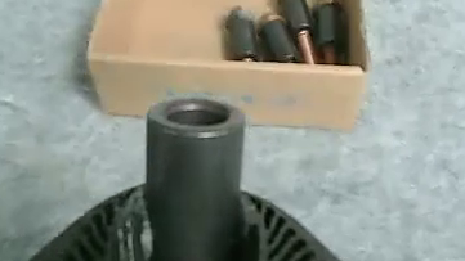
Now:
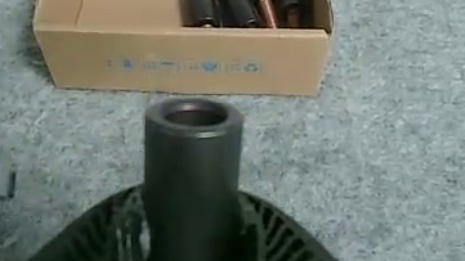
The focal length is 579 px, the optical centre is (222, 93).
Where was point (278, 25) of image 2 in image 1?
[316, 61]
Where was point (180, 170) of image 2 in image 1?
moved
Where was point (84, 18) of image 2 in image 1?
[134, 49]
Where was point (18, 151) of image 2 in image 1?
[66, 171]
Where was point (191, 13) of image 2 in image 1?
[233, 47]
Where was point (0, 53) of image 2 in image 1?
[53, 78]
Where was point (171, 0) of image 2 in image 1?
[215, 35]
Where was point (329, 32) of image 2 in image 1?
[364, 69]
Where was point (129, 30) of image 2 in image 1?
[174, 61]
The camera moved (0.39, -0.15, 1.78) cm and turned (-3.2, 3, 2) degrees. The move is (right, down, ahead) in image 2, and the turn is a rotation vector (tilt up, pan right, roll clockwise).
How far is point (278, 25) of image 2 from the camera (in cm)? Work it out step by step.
Same point in image 1: (316, 61)
Lens distortion: small
With the camera's turn undone = (316, 61) rotated by (3.2, -3, -2) degrees = (284, 26)
Disparity in x = 284 - 278 = 6 px, too small to triangulate
Estimated depth ≈ 35.4 cm
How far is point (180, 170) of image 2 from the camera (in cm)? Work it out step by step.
Same point in image 1: it moved, so can't triangulate
Estimated depth ≈ 9.8 cm
